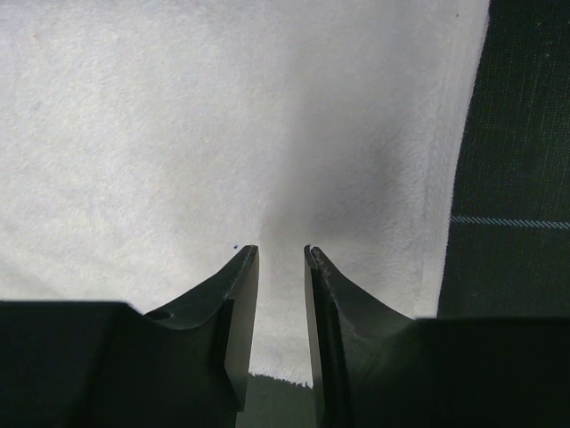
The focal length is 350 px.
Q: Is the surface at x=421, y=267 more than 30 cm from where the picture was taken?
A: no
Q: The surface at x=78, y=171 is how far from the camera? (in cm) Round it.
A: roughly 20 cm
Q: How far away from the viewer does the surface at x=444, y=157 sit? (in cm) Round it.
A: roughly 15 cm
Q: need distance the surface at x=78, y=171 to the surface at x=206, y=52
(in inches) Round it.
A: roughly 4 in
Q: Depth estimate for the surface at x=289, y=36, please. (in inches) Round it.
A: roughly 6 in
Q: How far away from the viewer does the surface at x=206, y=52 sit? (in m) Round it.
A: roughly 0.16 m
